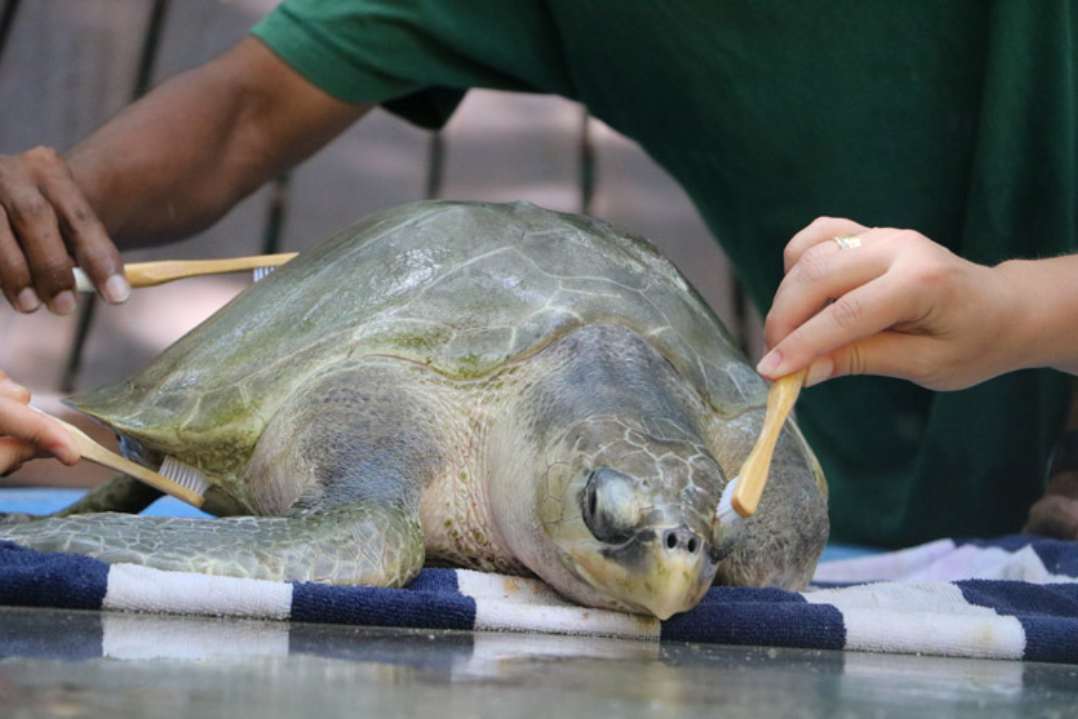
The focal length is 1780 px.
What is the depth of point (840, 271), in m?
0.83
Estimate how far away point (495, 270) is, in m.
0.98
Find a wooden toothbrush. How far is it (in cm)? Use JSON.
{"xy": [187, 270], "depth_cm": 117.2}
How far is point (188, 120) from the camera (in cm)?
137.6
